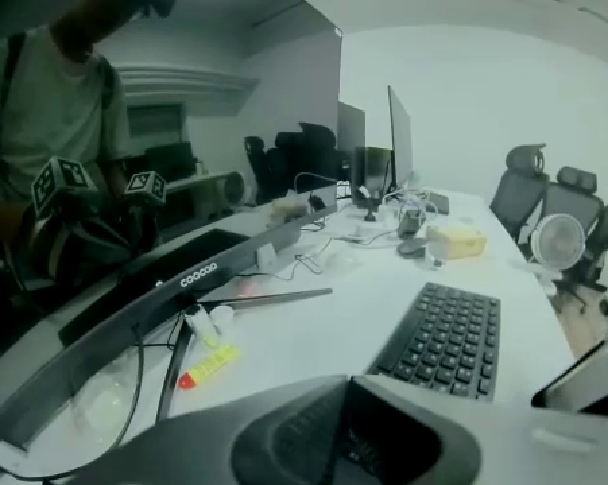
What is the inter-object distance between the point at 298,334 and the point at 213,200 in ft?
0.620

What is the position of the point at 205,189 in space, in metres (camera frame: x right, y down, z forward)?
(-0.097, -0.054, 0.199)

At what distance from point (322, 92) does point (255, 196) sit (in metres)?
0.216

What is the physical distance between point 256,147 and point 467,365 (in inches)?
13.19

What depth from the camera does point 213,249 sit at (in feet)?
0.718

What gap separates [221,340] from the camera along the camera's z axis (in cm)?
25.2

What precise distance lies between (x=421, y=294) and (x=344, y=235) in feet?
1.041

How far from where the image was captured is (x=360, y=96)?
6.868 feet

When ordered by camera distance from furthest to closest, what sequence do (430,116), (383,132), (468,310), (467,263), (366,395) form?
(383,132), (430,116), (467,263), (468,310), (366,395)

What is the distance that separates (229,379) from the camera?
0.647 ft

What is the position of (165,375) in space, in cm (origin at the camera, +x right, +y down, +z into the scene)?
(-17.9, 15.3, 20.1)

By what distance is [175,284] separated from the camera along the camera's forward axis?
0.186 m

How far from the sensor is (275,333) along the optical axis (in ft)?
0.844

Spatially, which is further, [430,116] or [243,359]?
[430,116]

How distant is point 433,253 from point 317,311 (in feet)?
0.903

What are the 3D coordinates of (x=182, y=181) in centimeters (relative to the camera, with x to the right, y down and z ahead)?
(-11.0, -5.7, 17.8)

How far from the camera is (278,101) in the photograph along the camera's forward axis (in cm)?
24.5

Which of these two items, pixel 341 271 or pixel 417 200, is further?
pixel 417 200

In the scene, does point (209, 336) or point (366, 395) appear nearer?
point (366, 395)

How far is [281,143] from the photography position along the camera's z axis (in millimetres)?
268

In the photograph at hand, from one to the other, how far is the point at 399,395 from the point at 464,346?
0.178m

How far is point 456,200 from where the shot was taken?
1.023 metres

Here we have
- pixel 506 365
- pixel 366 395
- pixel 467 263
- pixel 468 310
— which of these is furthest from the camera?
pixel 467 263
